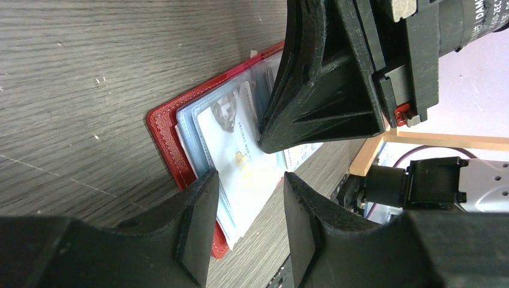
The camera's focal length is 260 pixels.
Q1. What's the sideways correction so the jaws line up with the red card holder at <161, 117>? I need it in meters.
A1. left: 0.042 m

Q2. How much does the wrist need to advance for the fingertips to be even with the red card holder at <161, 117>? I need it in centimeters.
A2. 0.8 cm

